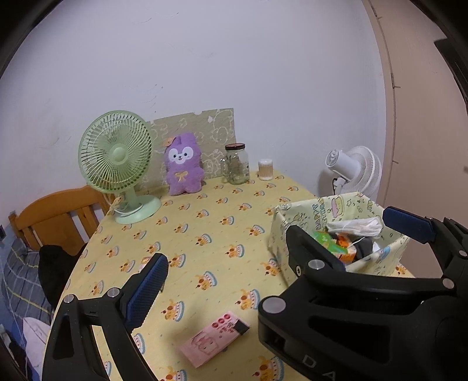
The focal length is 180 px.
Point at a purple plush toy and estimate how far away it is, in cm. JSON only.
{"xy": [183, 164], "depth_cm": 59.1}
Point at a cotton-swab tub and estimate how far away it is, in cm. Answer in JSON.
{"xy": [265, 169], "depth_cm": 65.5}
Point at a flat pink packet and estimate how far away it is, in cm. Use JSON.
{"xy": [213, 337], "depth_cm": 18.6}
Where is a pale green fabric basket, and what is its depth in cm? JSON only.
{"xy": [304, 218], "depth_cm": 29.8}
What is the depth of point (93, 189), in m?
0.582
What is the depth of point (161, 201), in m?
0.596
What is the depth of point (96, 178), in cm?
34.9
